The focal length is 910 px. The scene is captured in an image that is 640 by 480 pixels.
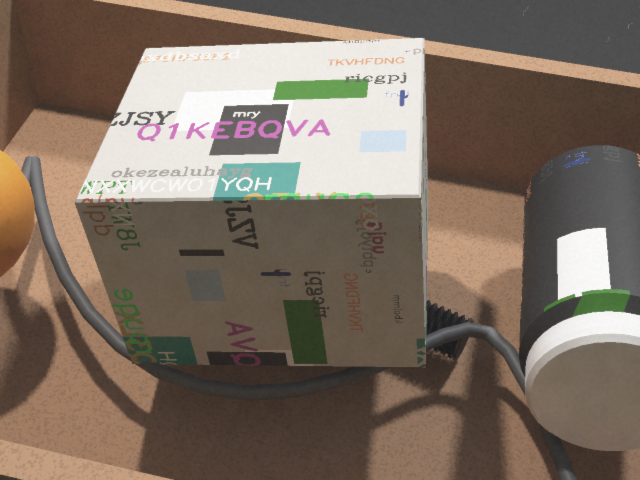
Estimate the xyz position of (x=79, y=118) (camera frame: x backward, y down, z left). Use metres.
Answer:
(-0.498, -0.067, 0.132)

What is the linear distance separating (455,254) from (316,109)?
14.2cm

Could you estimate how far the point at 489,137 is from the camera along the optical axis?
453 millimetres

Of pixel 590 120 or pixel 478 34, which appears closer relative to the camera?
pixel 590 120

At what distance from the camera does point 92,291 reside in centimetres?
41.4

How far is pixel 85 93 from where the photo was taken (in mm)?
495

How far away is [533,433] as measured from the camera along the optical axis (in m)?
0.369

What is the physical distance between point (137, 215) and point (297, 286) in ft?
0.196

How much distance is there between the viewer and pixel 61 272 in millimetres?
377

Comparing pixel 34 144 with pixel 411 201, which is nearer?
pixel 411 201

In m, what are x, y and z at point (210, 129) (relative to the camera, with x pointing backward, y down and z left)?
(-0.320, -0.039, 0.039)

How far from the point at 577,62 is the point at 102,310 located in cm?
32.7

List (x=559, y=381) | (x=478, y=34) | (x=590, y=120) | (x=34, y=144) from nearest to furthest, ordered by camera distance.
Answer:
(x=559, y=381) < (x=590, y=120) < (x=34, y=144) < (x=478, y=34)

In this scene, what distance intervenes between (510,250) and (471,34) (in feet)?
0.620

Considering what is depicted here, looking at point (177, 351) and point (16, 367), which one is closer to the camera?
point (177, 351)

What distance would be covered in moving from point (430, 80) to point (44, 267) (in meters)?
0.203

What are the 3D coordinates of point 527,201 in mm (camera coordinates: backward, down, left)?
(-400, -17, -91)

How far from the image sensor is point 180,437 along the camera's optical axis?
14.29 inches

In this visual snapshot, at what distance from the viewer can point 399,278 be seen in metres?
0.307

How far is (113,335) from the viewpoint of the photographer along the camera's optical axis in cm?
35.7

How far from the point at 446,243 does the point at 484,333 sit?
8.3 centimetres

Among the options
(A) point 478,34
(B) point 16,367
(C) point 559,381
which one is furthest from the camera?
(A) point 478,34

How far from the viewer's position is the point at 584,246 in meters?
0.337
